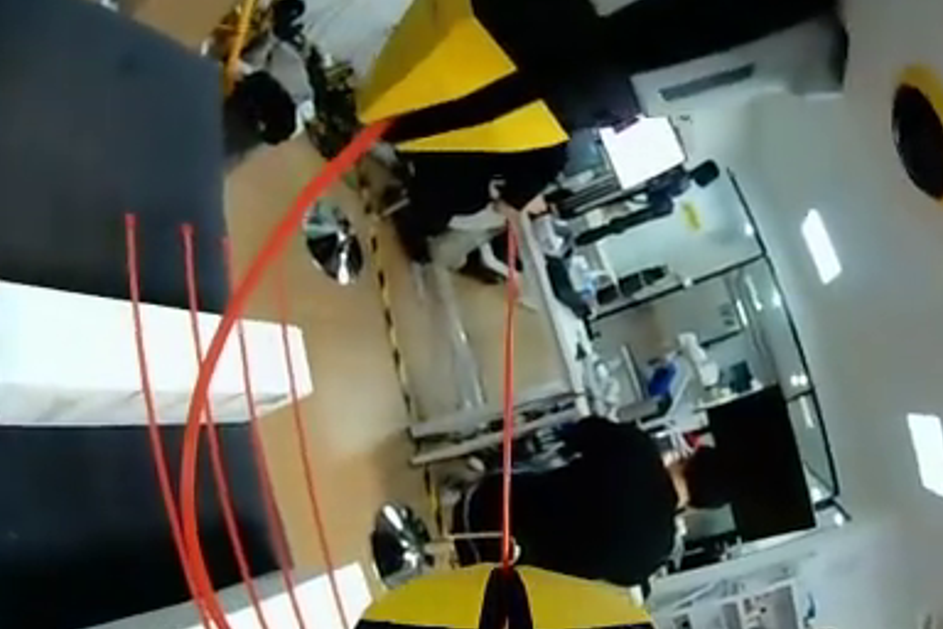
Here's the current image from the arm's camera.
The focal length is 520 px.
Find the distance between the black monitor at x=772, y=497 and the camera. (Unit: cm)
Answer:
Measured from the camera, the black monitor at x=772, y=497 is 184.3 centimetres away.
